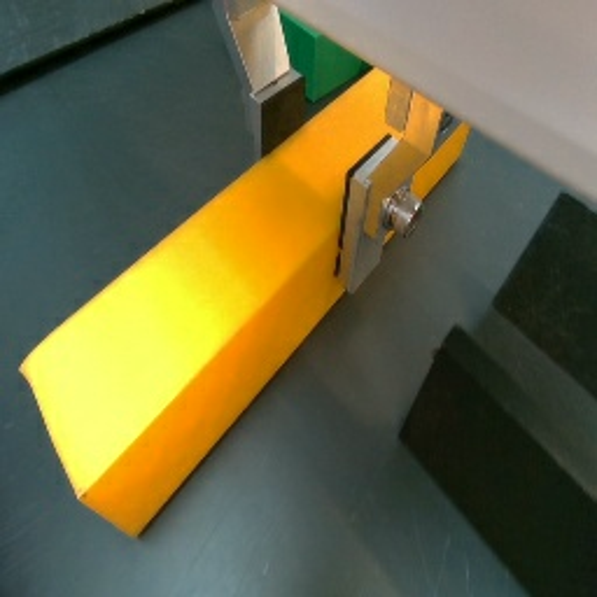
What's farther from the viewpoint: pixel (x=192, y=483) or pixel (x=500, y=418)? Pixel (x=192, y=483).
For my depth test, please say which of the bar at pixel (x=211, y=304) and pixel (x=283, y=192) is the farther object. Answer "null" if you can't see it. Pixel (x=283, y=192).
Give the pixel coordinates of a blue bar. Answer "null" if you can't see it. null
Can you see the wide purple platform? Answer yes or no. No.
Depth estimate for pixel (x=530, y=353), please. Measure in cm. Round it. 14cm.
